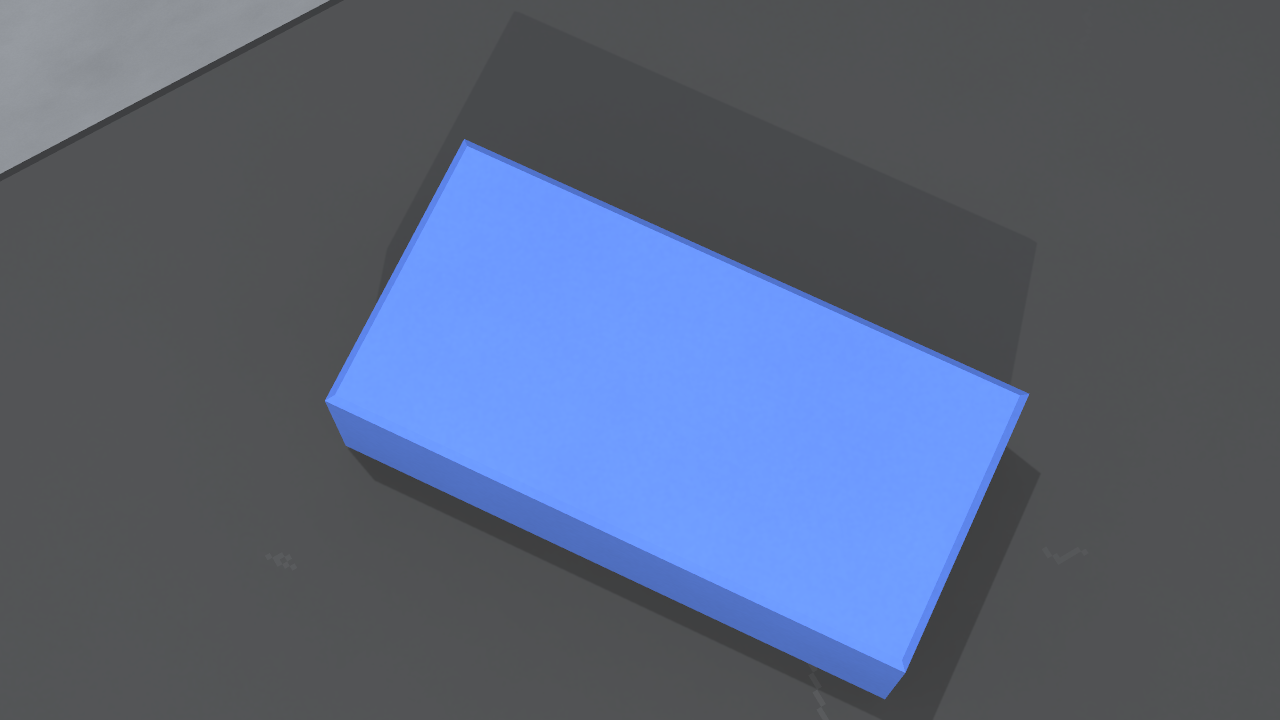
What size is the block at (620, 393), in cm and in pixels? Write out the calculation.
Physical size ~ 8.0 cm
Endpoints: (386, 287), (960, 547)
Apparent size = sqrt((960 - 386)**2 + (547 - 287)**2) = 630 px
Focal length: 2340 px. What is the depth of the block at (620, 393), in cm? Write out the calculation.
Depth = focal length * physical size / apparent size = 2340 * 8.0 / 630 = 29.7 cm
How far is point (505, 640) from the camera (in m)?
0.31
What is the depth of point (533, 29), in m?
0.34
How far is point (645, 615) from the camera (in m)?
0.32
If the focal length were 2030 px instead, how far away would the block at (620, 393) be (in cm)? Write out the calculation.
Depth = focal length * physical size / apparent size = 2030 * 8.0 / 630 = 25.8 cm
